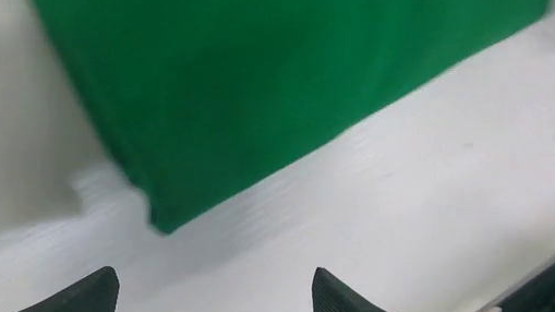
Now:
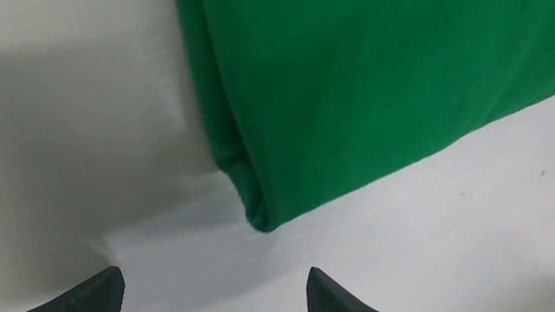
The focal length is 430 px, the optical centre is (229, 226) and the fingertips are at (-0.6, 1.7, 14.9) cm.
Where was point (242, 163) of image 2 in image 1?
[133, 182]
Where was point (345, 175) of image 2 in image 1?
[227, 178]
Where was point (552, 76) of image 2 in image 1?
[419, 67]
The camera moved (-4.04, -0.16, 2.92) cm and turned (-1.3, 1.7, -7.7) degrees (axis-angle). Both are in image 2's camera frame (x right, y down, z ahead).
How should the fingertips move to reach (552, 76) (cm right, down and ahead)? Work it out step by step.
Match in image 1: (419, 67)
Lens distortion: small
With the camera's turn undone = (419, 67) rotated by (1.3, -1.7, 7.7) degrees = (425, 84)
Parallax in x = 425 - 552 = -127 px
Pixels from centre = 425 - 229 = 196 px
Depth = (focal length · move right - pixels from centre · move ahead) / parallax = (430 · (-4.04) - 196 · 2.92) / (-127) = (-1737.2 - 572.32) / (-127) = -2309.52 / (-127) = 18.2 cm
Right of the camera ≈ 13.9 cm
Down from the camera ≈ -6.4 cm
Offset = (right, down, depth) - fingertips = (13.9, -6.4, 18.2) - (-0.6, 1.7, 14.9) = (14.5, -8.1, 3.3) cm
If I closed now, would that point be between the fingertips? no
